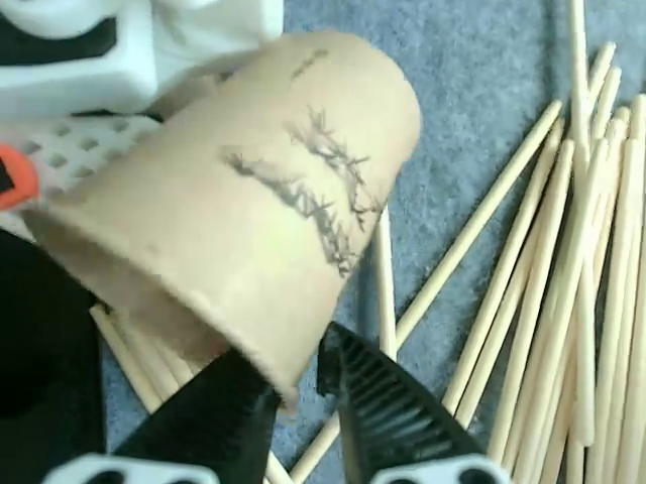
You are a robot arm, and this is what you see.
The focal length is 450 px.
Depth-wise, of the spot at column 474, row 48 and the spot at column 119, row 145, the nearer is the spot at column 119, row 145.
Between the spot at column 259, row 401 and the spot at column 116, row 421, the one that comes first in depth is the spot at column 259, row 401.
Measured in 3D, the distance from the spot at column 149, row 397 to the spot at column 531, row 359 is 0.14 metres.
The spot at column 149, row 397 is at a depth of 0.15 metres.
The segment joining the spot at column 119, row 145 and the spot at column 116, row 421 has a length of 0.09 metres.
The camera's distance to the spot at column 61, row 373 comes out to 0.15 metres.
